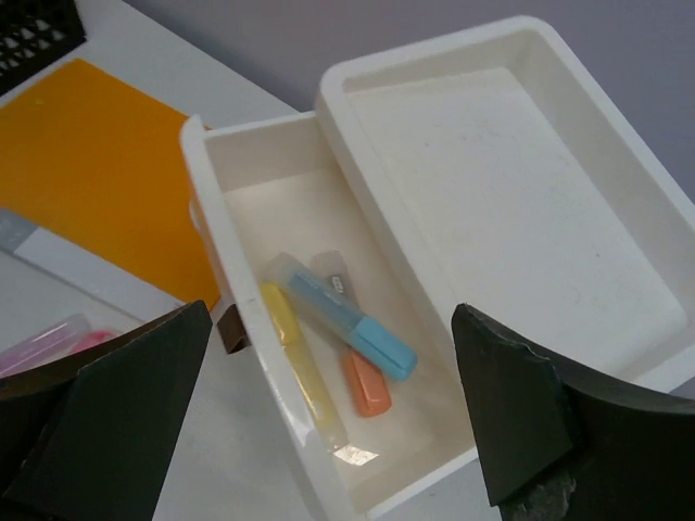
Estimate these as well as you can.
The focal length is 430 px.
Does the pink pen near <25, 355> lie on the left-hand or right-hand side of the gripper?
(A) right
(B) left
(B) left
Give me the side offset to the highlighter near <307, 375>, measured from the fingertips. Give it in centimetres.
1.9 cm to the left.
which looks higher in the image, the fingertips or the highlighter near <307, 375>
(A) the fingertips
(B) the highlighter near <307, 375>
(A) the fingertips
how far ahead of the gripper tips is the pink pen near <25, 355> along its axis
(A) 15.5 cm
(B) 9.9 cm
(B) 9.9 cm
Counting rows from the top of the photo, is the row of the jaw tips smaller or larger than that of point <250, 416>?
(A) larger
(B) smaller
(B) smaller
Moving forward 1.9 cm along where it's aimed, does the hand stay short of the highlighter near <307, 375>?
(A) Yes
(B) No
(A) Yes
